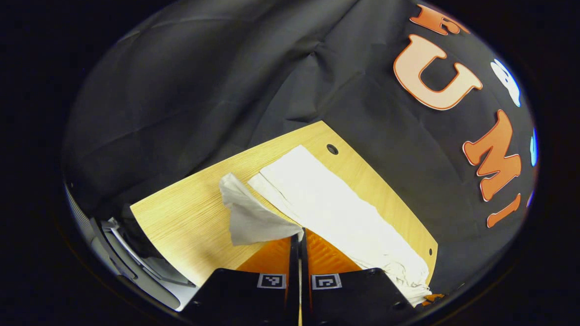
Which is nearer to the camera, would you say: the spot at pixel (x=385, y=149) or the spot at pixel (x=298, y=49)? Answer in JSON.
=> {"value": "spot at pixel (x=298, y=49)"}
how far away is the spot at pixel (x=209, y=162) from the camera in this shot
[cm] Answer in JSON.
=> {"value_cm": 87.4}
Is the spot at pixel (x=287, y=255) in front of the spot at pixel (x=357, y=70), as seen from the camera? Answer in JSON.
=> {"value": true}
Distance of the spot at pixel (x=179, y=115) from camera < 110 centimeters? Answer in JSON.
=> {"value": true}
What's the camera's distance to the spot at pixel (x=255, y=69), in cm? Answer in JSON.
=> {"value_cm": 49.0}
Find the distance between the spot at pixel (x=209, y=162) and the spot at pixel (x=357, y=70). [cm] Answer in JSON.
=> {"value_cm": 94.1}
